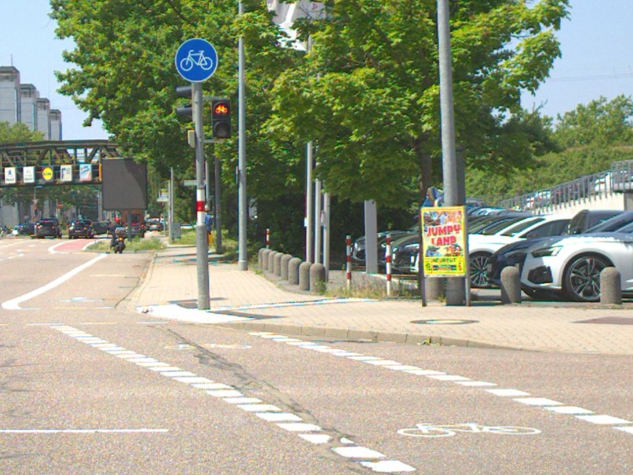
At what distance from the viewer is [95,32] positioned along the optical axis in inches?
2516

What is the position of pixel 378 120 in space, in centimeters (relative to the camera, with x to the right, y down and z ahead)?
(83, -159, 3233)

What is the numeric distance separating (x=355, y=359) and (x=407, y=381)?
2.86 m

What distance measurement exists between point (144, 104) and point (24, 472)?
54.4 meters

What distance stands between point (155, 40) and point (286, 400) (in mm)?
46657

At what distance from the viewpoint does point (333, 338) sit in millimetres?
25751

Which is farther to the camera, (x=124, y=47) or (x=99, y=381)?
(x=124, y=47)

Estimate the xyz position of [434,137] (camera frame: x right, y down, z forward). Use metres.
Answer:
(1.60, -1.34, 32.21)

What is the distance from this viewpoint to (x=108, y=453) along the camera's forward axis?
13.7m

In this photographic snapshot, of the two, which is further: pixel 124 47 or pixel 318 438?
pixel 124 47

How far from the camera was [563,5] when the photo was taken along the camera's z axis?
108 feet

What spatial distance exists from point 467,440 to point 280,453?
1.33m

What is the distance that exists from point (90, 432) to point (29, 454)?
1.24m

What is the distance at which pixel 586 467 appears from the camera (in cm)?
1317

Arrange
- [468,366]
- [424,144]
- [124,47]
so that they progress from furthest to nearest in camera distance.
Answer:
[124,47]
[424,144]
[468,366]

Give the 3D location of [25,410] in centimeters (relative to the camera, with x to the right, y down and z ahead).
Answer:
(-202, 120, 1644)

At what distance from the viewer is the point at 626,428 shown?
15.1 metres

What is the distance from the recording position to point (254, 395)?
57.8ft

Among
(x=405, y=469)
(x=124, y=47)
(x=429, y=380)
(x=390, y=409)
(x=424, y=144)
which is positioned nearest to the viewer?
(x=405, y=469)

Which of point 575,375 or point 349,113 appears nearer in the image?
point 575,375

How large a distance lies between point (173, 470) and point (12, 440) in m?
1.87

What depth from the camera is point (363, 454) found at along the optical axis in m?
13.7

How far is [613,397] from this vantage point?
17416 millimetres
